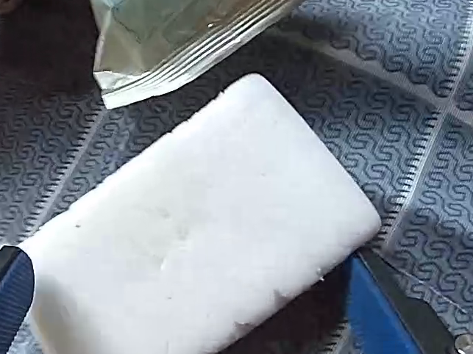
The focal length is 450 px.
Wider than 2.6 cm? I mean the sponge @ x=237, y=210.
yes
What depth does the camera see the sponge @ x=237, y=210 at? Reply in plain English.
Relative to the camera, the sponge @ x=237, y=210 sits at a depth of 106 mm.
